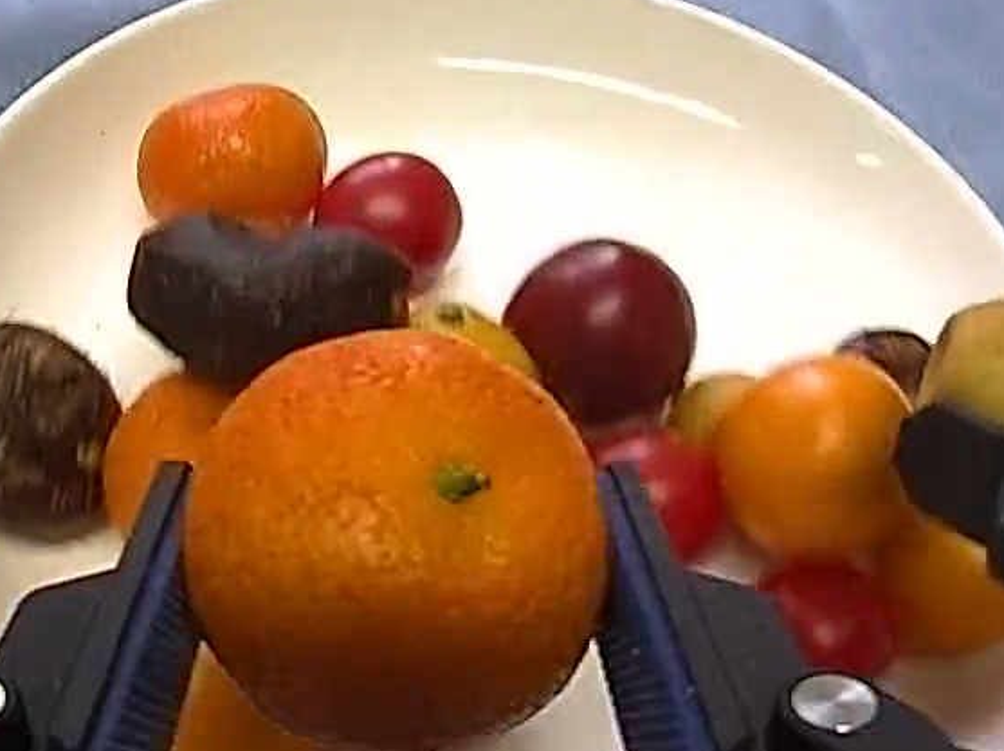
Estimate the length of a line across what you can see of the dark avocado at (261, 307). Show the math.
True size ≈ 4.5 cm
Edge pixels: (126, 294), (402, 321)
Size in the image = √((402 − 126)² + (321 − 294)²) = 277 px
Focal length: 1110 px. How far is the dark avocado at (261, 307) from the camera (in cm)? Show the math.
Depth = focal length × true size / size in the image = 1110 × 4.5 / 277 = 18.0 cm
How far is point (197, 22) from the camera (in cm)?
27.5
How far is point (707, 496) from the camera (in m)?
0.19
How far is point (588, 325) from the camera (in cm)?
20.9
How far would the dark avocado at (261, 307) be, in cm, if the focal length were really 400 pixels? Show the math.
Depth = focal length × true size / size in the image = 400 × 4.5 / 277 = 6.5 cm
